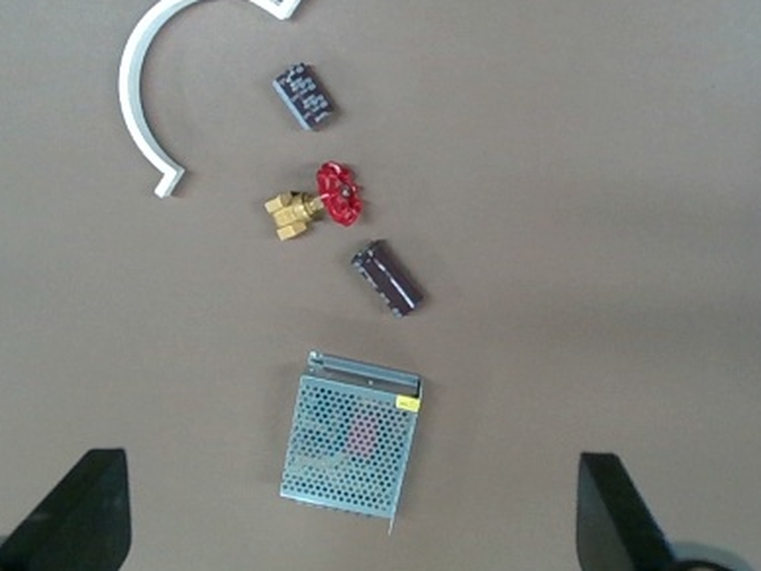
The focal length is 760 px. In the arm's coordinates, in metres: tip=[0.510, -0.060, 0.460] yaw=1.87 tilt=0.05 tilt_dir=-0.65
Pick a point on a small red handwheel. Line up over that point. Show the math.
Small red handwheel: at (336, 179)
Going straight down, the gripper lands at: (411, 215)
Gap right in the image ≈ -0.056 m
Gap up in the image ≈ 0.034 m
Image right, in the arm's axes = (cos(yaw), sin(yaw)) = (cos(1.87), sin(1.87)) = (-0.295, 0.956)
Image up, in the arm's axes = (-sin(yaw), cos(yaw)) = (-0.956, -0.295)
Move = gap right × image right + gap up × image up = -0.056 × (-0.295, 0.956) + 0.034 × (-0.956, -0.295) = (-0.016, -0.064) m
Target = tip + move = (0.510, -0.060) + (-0.016, -0.064) = (0.494, -0.124) m
Length of the move = √((-0.016)² + (-0.064)²) = 0.066 m
Lined up already (within 0.02 m)? 0.066 ≥ 0.02, so no
